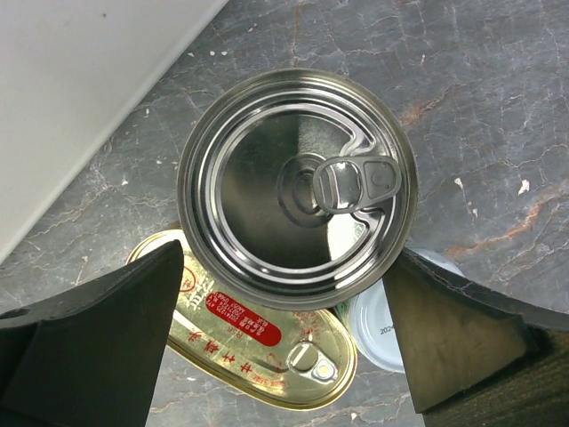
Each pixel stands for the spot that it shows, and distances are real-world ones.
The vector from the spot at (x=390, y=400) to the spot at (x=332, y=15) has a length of 27.2 cm.
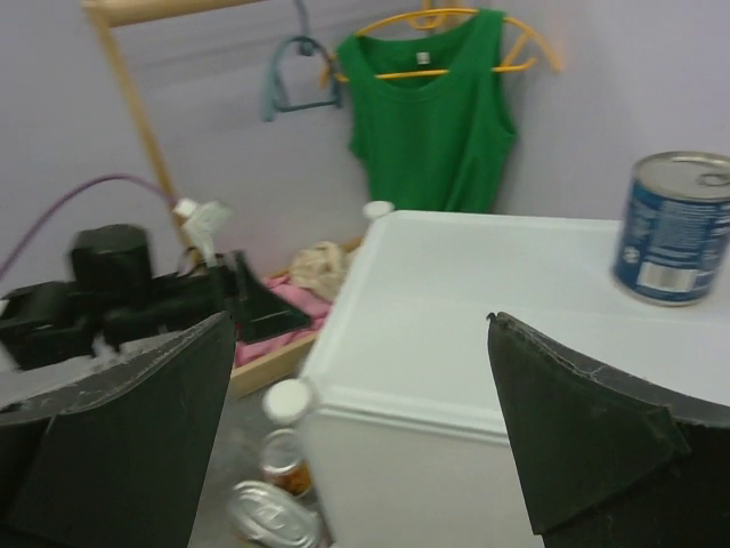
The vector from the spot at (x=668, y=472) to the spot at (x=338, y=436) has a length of 32.3 cm.
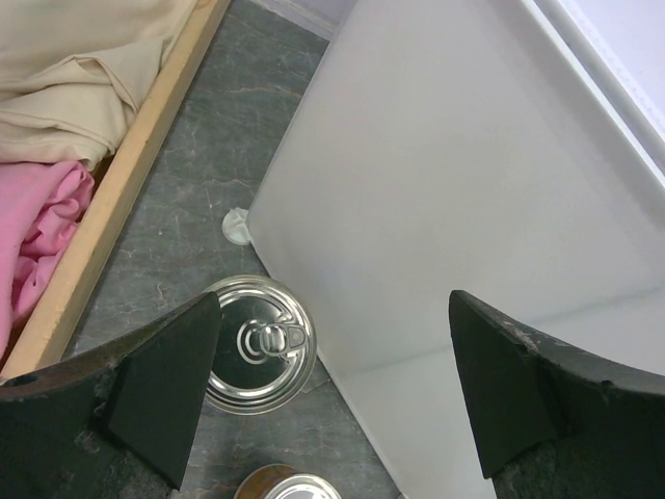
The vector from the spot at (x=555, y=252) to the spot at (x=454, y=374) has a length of 10.6 cm.
